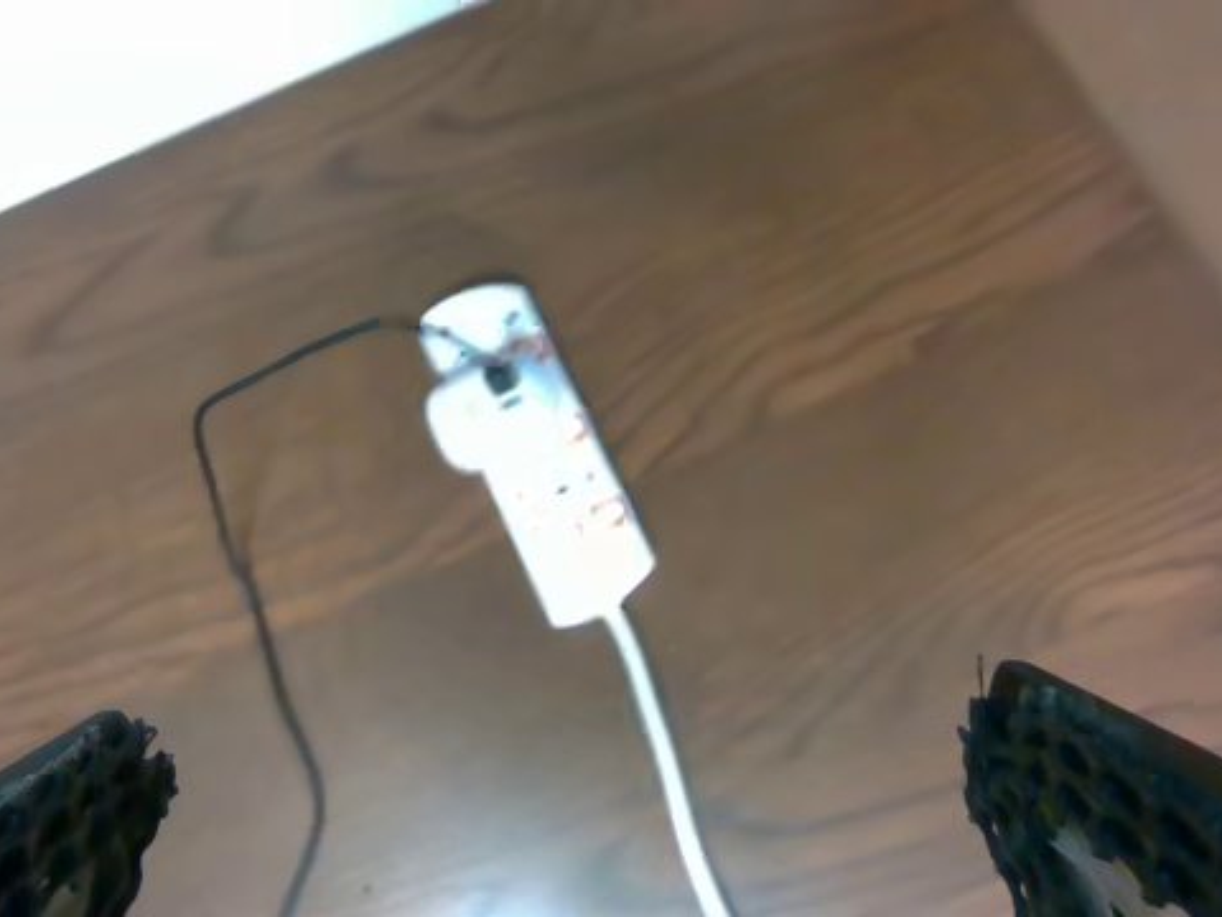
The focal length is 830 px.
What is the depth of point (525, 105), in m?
0.556
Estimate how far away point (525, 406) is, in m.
0.456
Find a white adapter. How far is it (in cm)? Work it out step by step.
Position in the image: (510, 424)
Opposite edges: (447, 298), (606, 615)
Apparent span = sqrt((606 - 447)**2 + (615 - 298)**2) = 355 px
Physical span ~ 21.0 cm
Distance = focal length * physical span / apparent span = 830 * 21.0 / 355 = 49.1 cm
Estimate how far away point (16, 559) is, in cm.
52.2
